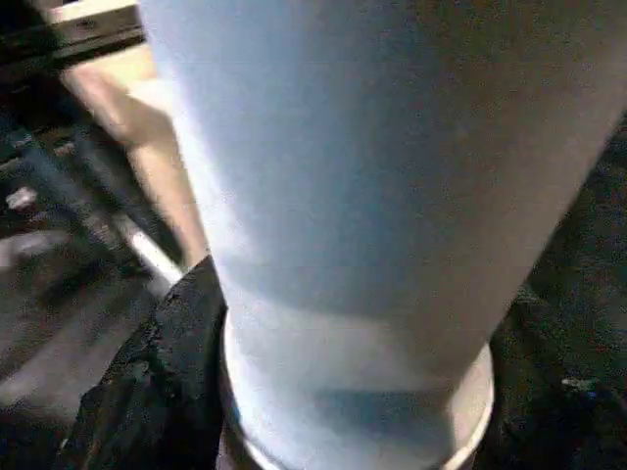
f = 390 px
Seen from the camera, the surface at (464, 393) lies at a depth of 7.2 centimeters.
